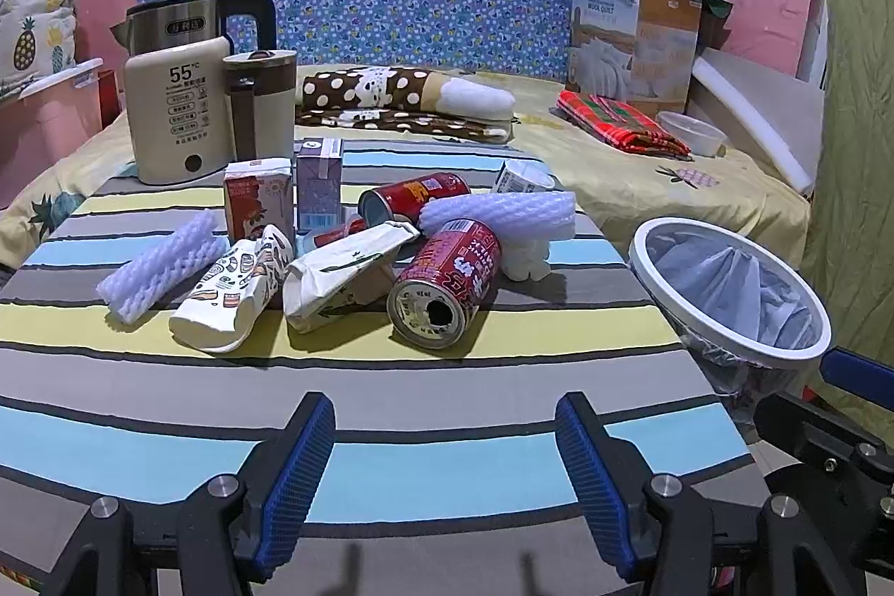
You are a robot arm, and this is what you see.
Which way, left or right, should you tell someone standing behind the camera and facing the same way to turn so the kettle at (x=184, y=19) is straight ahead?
left
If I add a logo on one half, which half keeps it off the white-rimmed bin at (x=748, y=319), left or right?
left
